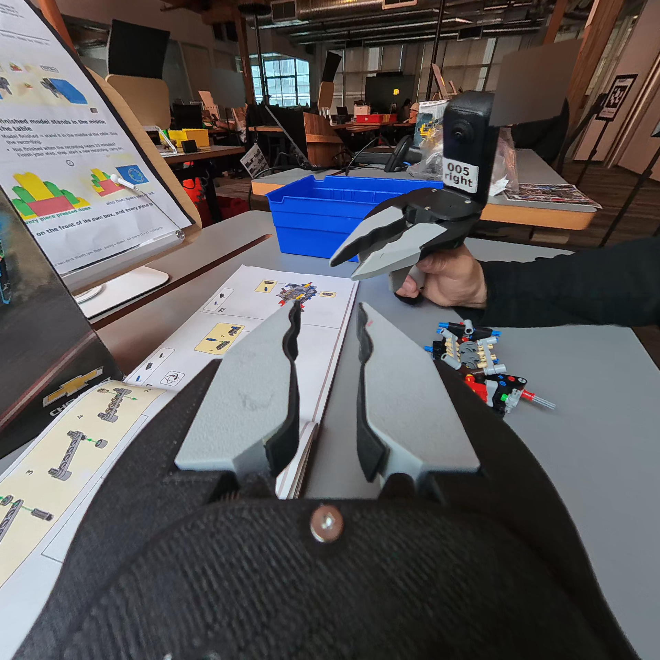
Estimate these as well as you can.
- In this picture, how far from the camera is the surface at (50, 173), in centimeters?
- Approximately 29.0 centimeters
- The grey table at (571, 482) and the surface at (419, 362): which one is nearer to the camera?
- The surface at (419, 362)
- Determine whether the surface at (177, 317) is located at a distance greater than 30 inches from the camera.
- No
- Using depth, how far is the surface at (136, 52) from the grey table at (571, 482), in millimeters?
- Approximately 2097 millimeters
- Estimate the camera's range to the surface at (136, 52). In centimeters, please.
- Approximately 130.4 centimeters
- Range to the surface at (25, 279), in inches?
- Approximately 7.4 inches
